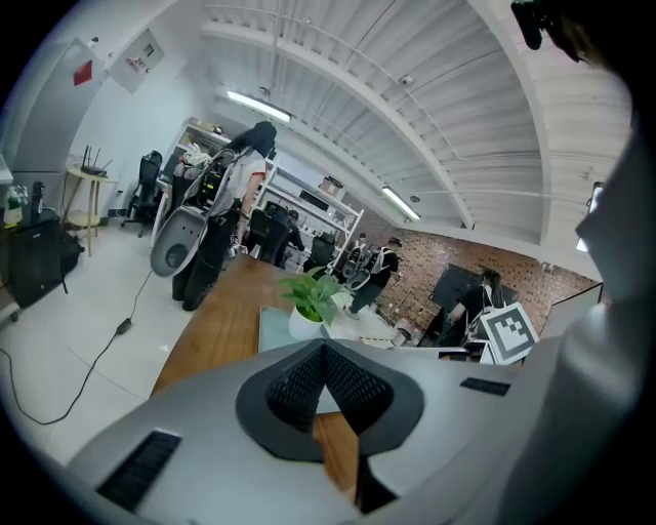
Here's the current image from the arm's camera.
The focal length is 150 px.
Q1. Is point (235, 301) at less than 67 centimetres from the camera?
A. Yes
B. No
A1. A

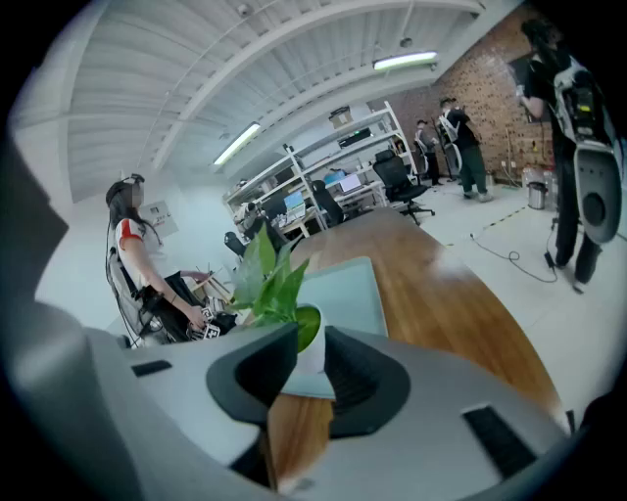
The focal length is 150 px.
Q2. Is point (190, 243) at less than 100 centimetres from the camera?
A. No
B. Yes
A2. A

